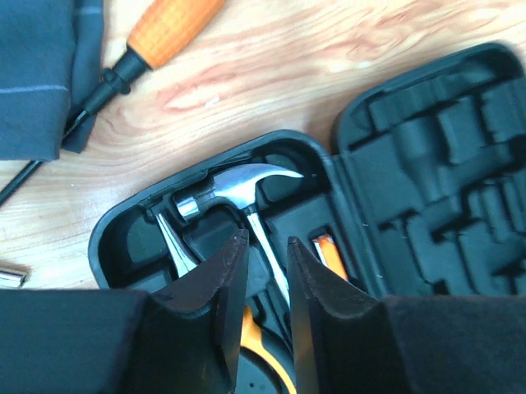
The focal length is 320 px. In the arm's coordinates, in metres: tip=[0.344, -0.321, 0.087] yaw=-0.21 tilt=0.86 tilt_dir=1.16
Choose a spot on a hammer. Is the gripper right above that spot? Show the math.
Hammer: pixel (233, 188)
Where the gripper would land: (251, 228)
Error right in the image ≈ -0.012 m
Error up in the image ≈ 0.023 m
Image right, in the arm's axes = (cos(yaw), sin(yaw)) = (cos(-0.21), sin(-0.21)) = (0.978, -0.208)
Image up, in the arm's axes = (-sin(yaw), cos(yaw)) = (0.208, 0.978)
Move = error right × image right + error up × image up = -0.012 × (0.978, -0.208) + 0.023 × (0.208, 0.978) = (-0.007, 0.025) m
Goal = tip + move = (0.344, -0.321) + (-0.007, 0.025) = (0.337, -0.296) m
Distance to move = √((-0.007)² + 0.025²) = 0.026 m
Lined up (within 0.02 m)? 0.026 ≥ 0.02, so no
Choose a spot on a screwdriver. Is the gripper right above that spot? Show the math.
Screwdriver: pixel (170, 24)
Where the gripper would land: (251, 228)
Error right in the image ≈ -0.047 m
Error up in the image ≈ 0.111 m
Image right, in the arm's axes = (cos(yaw), sin(yaw)) = (cos(-0.21), sin(-0.21)) = (0.978, -0.208)
Image up, in the arm's axes = (-sin(yaw), cos(yaw)) = (0.208, 0.978)
Move = error right × image right + error up × image up = -0.047 × (0.978, -0.208) + 0.111 × (0.208, 0.978) = (-0.023, 0.118) m
Goal = tip + move = (0.344, -0.321) + (-0.023, 0.118) = (0.321, -0.203) m
Distance to move = √((-0.023)² + 0.118²) = 0.120 m
Lined up (within 0.02 m)? 0.120 ≥ 0.02, so no
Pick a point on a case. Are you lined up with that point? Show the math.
Case: pixel (417, 196)
Where the gripper would land: (251, 228)
Error right in the image ≈ 0.116 m
Error up in the image ≈ 0.021 m
Image right, in the arm's axes = (cos(yaw), sin(yaw)) = (cos(-0.21), sin(-0.21)) = (0.978, -0.208)
Image up, in the arm's axes = (-sin(yaw), cos(yaw)) = (0.208, 0.978)
Move = error right × image right + error up × image up = 0.116 × (0.978, -0.208) + 0.021 × (0.208, 0.978) = (0.118, -0.004) m
Goal = tip + move = (0.344, -0.321) + (0.118, -0.004) = (0.462, -0.325) m
Distance to move = √(0.118² + (-0.004)²) = 0.118 m
Lined up (within 0.02 m)? 0.118 ≥ 0.02, so no
